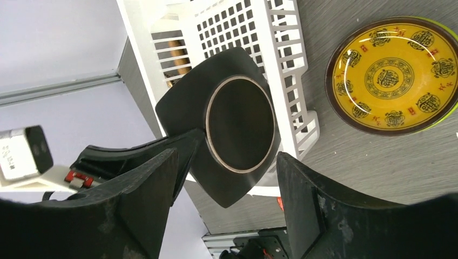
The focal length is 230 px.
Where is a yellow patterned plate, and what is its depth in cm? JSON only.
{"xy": [391, 75], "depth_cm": 30.1}
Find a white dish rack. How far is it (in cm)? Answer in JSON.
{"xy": [214, 25], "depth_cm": 47.4}
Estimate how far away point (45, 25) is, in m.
0.582
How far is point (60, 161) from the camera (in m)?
0.741
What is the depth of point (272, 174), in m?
0.350
